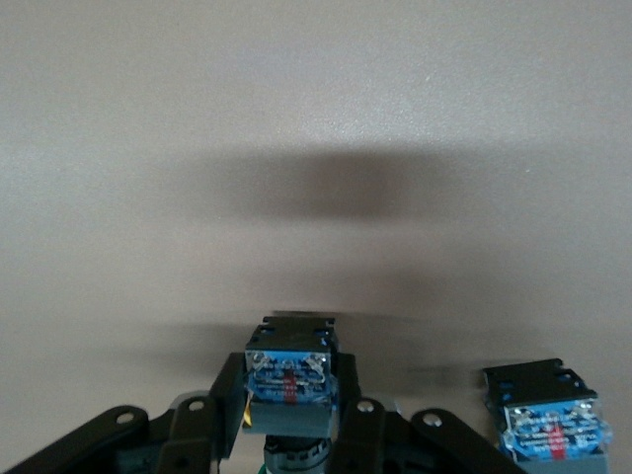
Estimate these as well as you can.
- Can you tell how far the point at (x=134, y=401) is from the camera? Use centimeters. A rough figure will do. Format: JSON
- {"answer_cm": 20}
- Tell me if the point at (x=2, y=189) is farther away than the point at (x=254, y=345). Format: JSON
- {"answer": true}
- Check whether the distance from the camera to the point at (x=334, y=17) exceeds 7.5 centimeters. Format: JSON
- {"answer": true}
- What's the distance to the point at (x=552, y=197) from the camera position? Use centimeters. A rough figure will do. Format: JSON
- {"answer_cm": 15}
